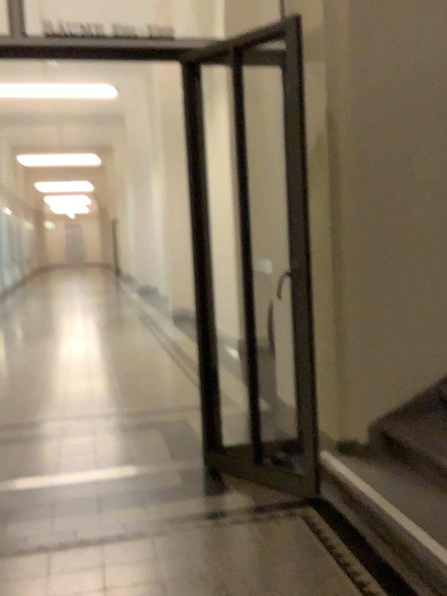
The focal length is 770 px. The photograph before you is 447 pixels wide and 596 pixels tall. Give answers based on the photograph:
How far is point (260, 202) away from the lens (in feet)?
15.6

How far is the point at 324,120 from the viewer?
3634 millimetres

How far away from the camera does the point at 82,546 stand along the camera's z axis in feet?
9.97

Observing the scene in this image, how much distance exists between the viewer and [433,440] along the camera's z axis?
3236mm

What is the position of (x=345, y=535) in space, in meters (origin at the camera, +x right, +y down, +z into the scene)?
(0.48, 0.94, 2.98)

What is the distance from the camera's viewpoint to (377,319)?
11.8 ft

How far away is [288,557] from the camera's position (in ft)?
9.23

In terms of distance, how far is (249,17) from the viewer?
4.70 meters

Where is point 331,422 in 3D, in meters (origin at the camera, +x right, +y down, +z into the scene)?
(0.56, 0.64, 3.93)

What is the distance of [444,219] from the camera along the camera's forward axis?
360 cm

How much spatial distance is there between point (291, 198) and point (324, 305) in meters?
0.55

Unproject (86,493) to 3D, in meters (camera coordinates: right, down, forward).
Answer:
(-0.65, 0.92, 3.66)

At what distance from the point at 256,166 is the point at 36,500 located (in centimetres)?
237

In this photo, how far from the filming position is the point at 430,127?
3.56 meters
